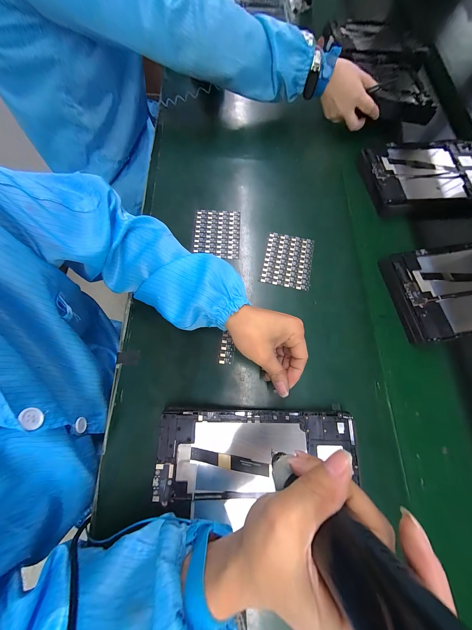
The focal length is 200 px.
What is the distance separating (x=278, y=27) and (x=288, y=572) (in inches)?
25.23

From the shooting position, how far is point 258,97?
15.96 inches

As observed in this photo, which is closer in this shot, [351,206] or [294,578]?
[294,578]

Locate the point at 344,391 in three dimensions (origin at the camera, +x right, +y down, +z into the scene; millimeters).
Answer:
(160, 113, 299)

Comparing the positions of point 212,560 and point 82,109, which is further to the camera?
point 82,109

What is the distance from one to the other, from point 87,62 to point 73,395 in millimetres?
590

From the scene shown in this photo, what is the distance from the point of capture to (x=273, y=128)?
474mm

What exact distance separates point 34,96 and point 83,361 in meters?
0.596

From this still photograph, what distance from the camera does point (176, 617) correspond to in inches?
5.04

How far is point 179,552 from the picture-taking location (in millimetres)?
161

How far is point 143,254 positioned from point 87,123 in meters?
0.485

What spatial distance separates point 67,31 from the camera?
0.345 meters

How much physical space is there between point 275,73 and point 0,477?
658mm

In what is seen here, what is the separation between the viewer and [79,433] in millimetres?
264

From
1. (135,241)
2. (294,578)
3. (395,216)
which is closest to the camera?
(294,578)

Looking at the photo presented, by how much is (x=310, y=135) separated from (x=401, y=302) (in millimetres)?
422

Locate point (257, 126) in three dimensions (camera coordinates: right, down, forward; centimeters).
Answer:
(5.0, -44.1, 48.3)

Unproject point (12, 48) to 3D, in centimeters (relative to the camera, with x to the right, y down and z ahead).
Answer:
(-40.8, -48.6, 37.3)

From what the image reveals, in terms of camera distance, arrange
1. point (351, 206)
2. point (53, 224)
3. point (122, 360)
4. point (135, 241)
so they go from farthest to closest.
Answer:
point (351, 206)
point (122, 360)
point (135, 241)
point (53, 224)

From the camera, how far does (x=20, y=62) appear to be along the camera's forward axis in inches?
15.33

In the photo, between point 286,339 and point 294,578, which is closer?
point 294,578

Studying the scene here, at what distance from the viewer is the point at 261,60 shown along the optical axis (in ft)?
1.172

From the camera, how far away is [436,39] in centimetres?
93.8
